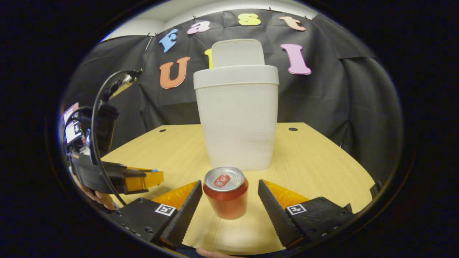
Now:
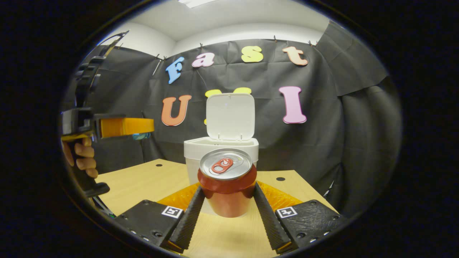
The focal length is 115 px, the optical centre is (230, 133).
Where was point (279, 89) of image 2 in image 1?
[281, 45]
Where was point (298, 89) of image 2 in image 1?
[299, 46]
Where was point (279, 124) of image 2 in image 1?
[285, 74]
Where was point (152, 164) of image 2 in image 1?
[156, 131]
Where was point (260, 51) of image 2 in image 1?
[257, 17]
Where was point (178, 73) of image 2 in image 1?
[173, 42]
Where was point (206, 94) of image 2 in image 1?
[206, 52]
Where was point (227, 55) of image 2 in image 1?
[224, 21]
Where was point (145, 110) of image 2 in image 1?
[141, 80]
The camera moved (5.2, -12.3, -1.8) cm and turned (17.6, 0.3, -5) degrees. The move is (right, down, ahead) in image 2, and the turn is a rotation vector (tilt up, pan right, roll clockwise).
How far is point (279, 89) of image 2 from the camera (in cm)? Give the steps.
Same point in image 1: (281, 45)
Lens distortion: too large to triangulate
Depth ≈ 68.8 cm
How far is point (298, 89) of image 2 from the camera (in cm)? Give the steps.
Same point in image 1: (299, 46)
Lens distortion: too large to triangulate
Depth ≈ 63.7 cm
